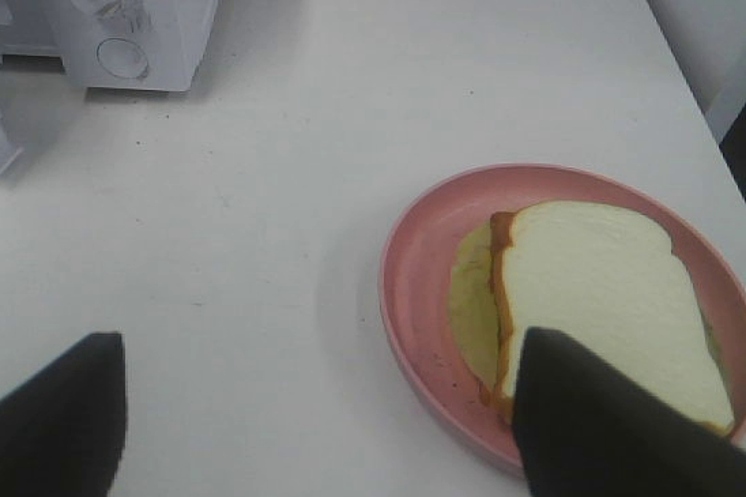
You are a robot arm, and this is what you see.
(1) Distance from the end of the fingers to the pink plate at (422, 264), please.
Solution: 30.0 centimetres
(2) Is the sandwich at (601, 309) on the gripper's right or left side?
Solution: right
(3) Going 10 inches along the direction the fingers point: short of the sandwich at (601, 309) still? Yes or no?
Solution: no
